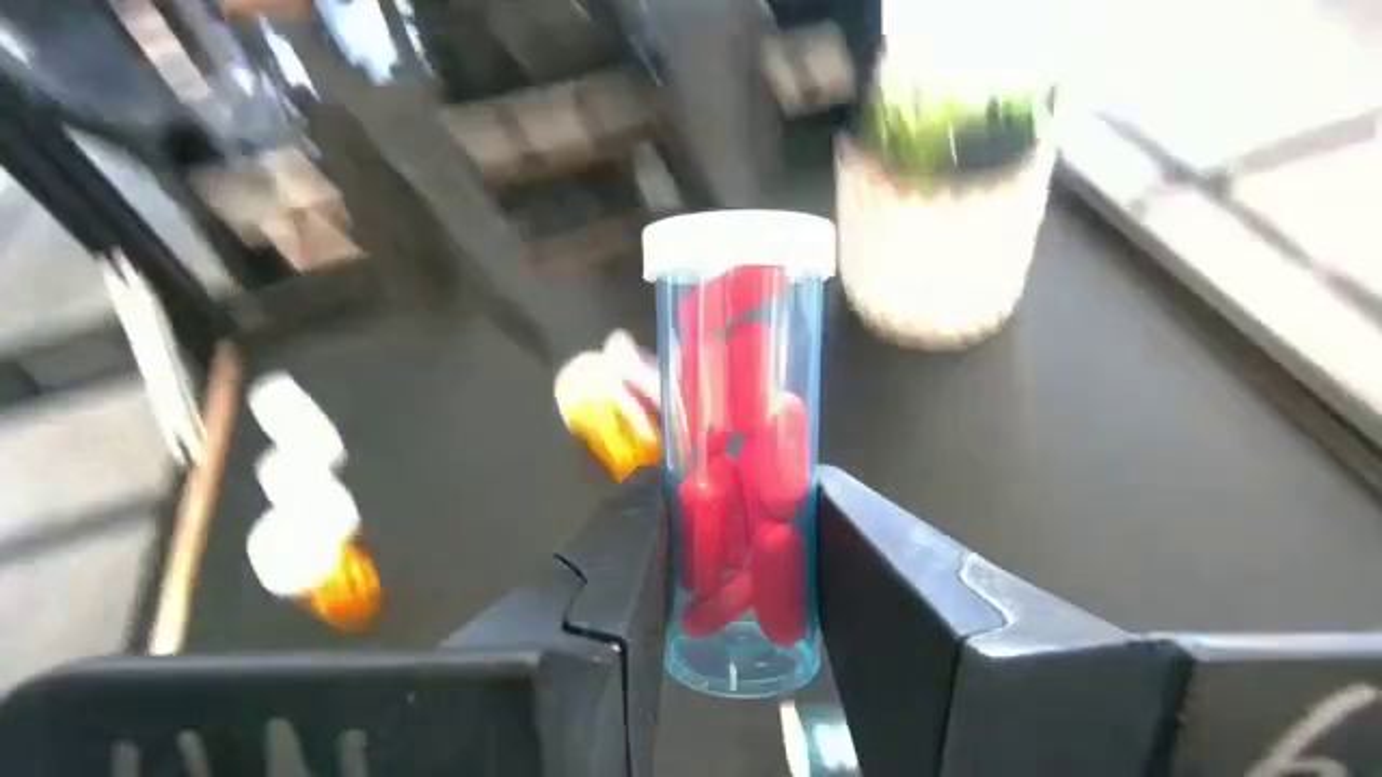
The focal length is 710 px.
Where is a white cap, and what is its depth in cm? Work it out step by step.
Location: (698, 244)
Opposite edges: (644, 245), (834, 243)
Apparent size = √((834 - 644)² + (245 - 243)²) = 190 px
True size ≈ 2.5 cm
Depth = focal length · true size / apparent size = 710 · 2.5 / 190 = 9.3 cm
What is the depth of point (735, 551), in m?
0.09
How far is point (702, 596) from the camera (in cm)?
9.2
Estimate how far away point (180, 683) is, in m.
0.04
